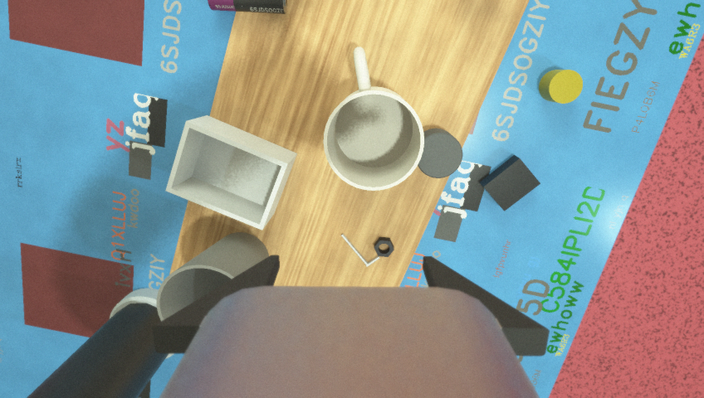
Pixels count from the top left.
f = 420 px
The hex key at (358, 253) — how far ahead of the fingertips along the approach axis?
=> 0.266 m
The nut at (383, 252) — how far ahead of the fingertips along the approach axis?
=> 0.262 m
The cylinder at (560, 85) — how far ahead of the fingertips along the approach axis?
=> 0.238 m
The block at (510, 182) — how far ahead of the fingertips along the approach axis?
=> 0.247 m
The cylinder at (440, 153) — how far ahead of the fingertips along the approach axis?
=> 0.234 m
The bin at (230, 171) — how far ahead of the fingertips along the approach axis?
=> 0.275 m
